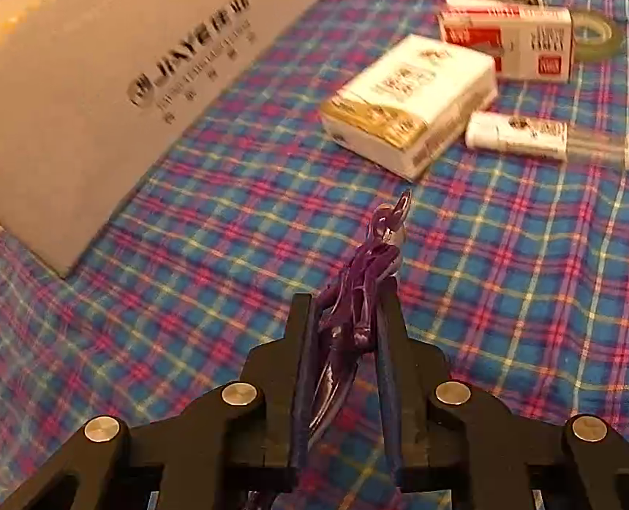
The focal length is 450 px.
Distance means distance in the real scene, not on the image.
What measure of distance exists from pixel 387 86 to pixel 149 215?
0.465ft

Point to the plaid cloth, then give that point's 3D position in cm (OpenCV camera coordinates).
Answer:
[600, 251], at (11.0, 0.2, 14.9)

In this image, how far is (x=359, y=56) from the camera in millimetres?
258

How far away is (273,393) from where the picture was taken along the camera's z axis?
0.085m

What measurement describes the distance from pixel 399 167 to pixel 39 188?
0.177 m

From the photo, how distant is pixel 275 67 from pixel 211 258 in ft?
0.477

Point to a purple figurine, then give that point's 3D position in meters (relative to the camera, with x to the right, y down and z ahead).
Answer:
[362,295], at (0.013, 0.011, 0.121)

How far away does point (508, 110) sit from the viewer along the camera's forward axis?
0.200 m

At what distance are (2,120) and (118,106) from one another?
67 mm

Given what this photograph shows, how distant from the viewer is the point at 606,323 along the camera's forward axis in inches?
5.34

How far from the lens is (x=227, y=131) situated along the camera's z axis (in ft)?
0.832

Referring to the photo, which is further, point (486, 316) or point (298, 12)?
point (298, 12)

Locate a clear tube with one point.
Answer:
[548, 138]

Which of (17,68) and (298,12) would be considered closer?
(17,68)

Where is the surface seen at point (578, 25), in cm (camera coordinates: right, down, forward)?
(16.0, -13.4, 21.1)

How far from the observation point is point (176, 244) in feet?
0.709

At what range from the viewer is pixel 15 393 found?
0.191 meters

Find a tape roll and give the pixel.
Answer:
(596, 32)

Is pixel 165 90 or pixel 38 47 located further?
pixel 165 90

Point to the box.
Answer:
(110, 76)

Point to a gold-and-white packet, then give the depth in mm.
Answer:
(409,105), 184 mm

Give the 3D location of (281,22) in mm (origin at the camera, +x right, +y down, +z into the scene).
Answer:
(-26, -166, 292)

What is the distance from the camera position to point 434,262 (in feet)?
0.563
